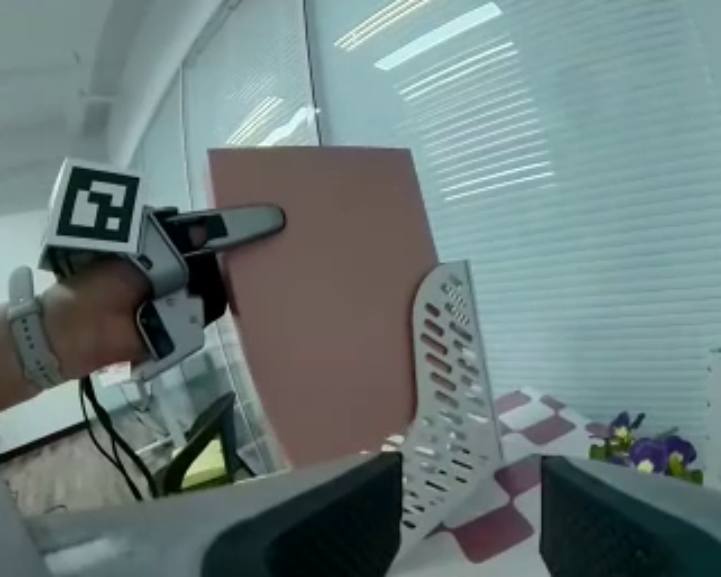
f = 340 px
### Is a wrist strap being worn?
Yes, there is a light-coloured strap on the wrist.

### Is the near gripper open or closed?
The gripper is open, with a wide gap between its two dark jaws.

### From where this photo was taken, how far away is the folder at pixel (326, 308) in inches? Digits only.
13.5

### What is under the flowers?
A checkered tablecloth

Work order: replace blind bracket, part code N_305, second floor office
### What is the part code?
The part code is N_305.

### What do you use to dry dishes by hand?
A tea towel

